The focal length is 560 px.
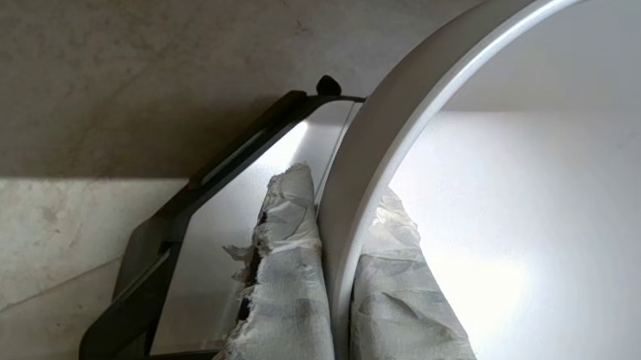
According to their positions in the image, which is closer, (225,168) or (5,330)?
(225,168)

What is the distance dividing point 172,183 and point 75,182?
0.11 m

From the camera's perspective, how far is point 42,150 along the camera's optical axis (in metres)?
0.59

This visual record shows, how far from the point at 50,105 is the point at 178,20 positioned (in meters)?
0.17

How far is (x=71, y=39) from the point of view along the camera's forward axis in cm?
59.0

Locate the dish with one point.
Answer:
(591, 247)

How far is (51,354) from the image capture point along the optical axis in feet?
2.04

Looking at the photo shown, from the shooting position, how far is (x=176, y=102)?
652 mm

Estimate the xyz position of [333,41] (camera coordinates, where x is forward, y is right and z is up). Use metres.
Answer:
(0.735, 0.015, 0.178)

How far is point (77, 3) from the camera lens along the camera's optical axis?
587 millimetres

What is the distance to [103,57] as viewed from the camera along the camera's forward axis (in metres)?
0.61

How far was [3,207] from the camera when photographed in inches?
22.82

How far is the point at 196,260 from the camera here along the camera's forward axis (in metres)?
0.44

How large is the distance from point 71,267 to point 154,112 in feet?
0.67

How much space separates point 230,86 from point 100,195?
202 millimetres

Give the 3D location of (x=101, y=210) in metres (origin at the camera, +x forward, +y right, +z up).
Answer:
(0.628, -0.254, -0.035)

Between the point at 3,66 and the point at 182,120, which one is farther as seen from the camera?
the point at 182,120

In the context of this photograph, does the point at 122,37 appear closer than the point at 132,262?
No
